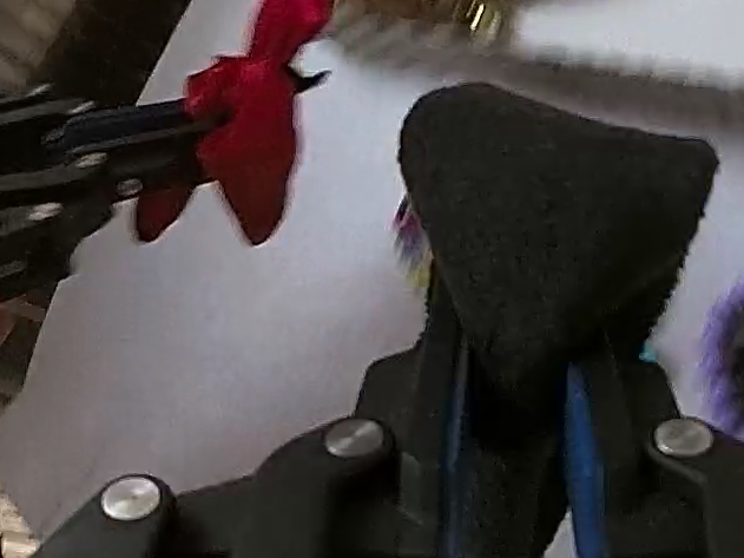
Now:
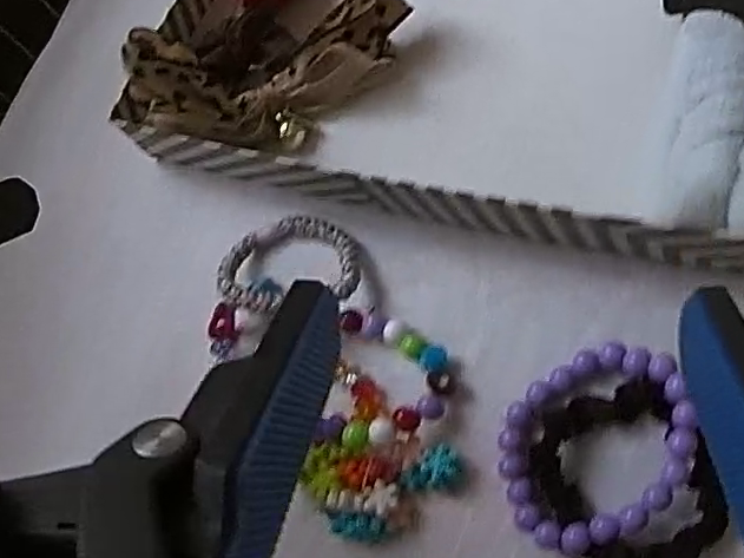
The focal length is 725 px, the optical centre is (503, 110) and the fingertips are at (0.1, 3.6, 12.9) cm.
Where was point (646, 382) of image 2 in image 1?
out of view
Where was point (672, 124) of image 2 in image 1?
out of view
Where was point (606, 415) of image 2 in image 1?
out of view
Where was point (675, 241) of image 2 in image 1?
out of view
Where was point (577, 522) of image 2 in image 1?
out of view
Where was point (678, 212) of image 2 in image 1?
out of view
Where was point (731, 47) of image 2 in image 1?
out of view
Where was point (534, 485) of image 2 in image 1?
[736, 386]
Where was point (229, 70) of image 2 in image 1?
out of view
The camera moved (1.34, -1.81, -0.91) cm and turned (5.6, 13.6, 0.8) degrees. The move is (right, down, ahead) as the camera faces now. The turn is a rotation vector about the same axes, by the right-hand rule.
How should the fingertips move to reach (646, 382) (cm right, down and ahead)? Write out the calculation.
Same point in image 1: out of view, so can't triangulate
Estimated depth ≈ 21.2 cm
Right of the camera ≈ 4.5 cm
Down from the camera ≈ 8.5 cm
Offset = (right, down, depth) − fingertips = (4.5, 8.5, 21.2) − (0.1, 3.6, 12.9) = (4.4, 4.9, 8.3) cm
Would the fingertips close on that exact spot? no
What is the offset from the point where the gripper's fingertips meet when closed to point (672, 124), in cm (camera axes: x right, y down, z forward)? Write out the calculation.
Same point in image 1: out of view, so can't triangulate
Estimated depth ≈ 24.7 cm
Right of the camera = (x − centre x) × depth ÷ focal length = (672 − 503) × 24.7 ÷ 725 = 5.8 cm
Down from the camera = (y − centre y) × depth ÷ focal length = (124 − 110) × 24.7 ÷ 725 = 0.5 cm
Offset = (right, down, depth) − fingertips = (5.8, 0.5, 24.7) − (0.1, 3.6, 12.9) = (5.7, -3.1, 11.8) cm
Would the fingertips close on that exact spot? no
